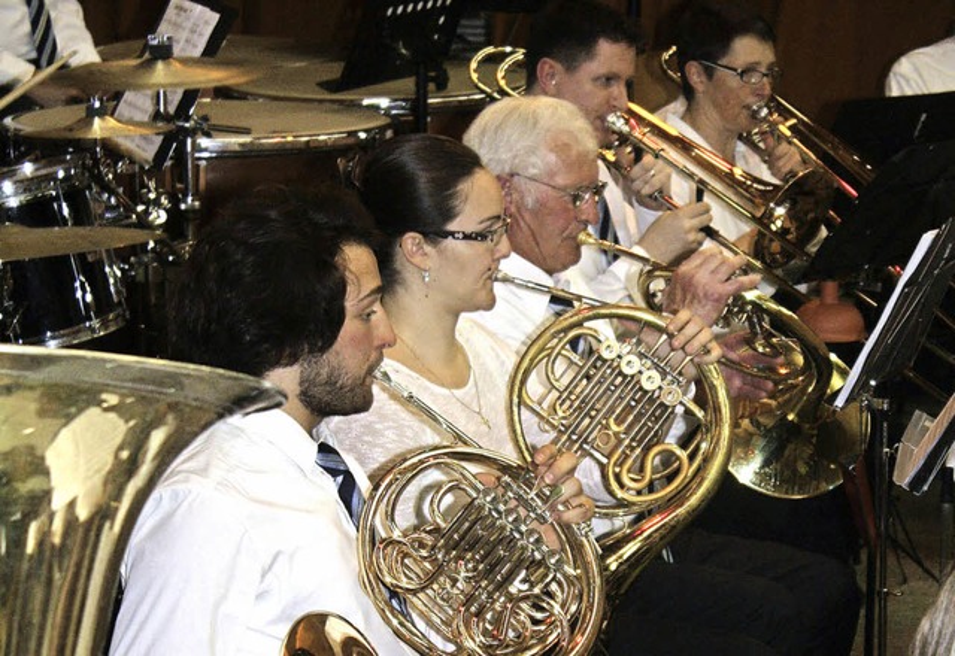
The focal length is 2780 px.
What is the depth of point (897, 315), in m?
4.547
